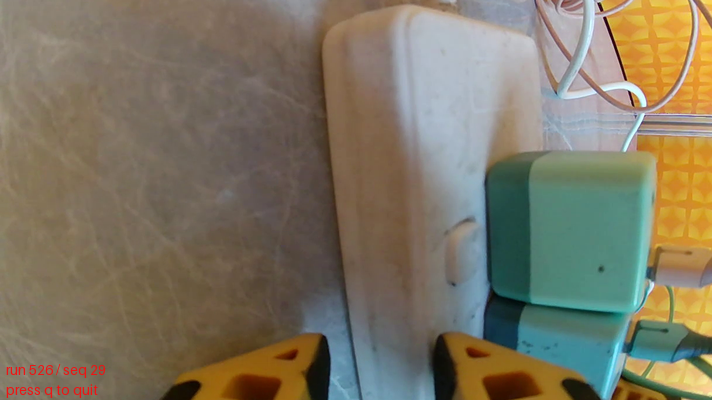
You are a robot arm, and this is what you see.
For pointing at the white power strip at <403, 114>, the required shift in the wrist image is up.
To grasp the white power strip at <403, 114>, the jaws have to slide right.
